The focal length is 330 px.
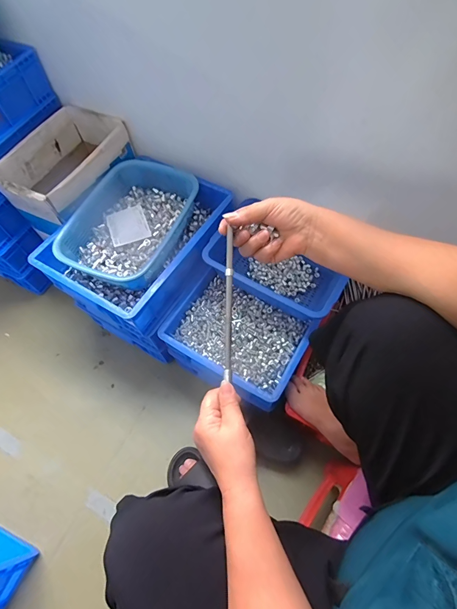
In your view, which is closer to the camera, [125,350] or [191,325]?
[191,325]

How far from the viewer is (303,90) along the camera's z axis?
0.603 metres

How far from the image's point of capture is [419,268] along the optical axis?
0.365m

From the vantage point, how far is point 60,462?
839mm

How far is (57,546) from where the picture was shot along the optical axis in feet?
2.478

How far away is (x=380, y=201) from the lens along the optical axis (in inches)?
27.23

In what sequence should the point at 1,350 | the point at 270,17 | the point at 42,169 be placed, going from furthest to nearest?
the point at 1,350, the point at 42,169, the point at 270,17

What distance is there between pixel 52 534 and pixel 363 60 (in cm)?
111.3

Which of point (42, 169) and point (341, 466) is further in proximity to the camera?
point (42, 169)

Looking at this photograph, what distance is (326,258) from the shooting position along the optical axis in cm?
42.1

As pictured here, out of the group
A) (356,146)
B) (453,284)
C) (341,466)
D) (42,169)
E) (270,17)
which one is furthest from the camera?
(42,169)

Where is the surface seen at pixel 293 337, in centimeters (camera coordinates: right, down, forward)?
(14.8, 7.5, 76.3)

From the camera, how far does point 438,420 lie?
370mm

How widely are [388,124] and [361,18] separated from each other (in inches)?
6.46

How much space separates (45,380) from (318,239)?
87.0 cm

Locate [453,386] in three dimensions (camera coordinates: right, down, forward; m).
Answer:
(0.246, 0.090, 0.365)

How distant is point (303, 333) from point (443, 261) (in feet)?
1.415

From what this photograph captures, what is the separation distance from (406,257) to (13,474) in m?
0.979

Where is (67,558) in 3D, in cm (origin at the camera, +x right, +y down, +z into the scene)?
(-36.1, 57.0, 74.9)

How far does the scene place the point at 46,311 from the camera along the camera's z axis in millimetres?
1043

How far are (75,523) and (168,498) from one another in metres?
0.544

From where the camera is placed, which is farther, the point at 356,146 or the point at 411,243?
the point at 356,146

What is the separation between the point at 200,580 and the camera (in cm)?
34.6
